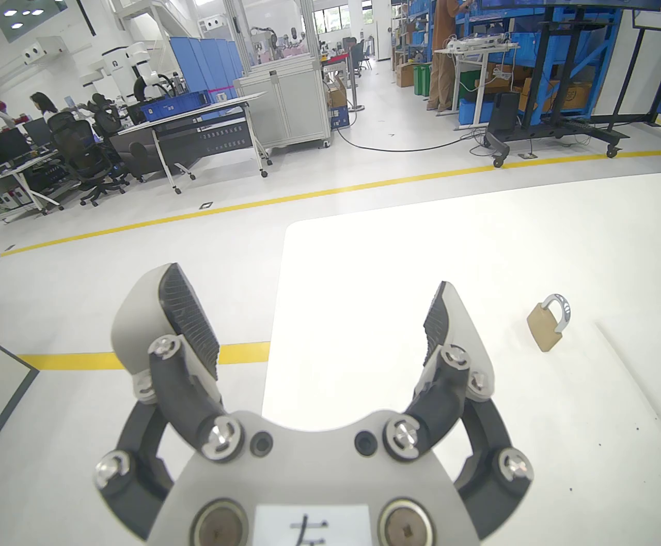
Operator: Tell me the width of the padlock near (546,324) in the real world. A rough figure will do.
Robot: 4 centimeters.
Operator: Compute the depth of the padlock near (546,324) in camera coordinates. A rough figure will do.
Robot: 26 centimeters.
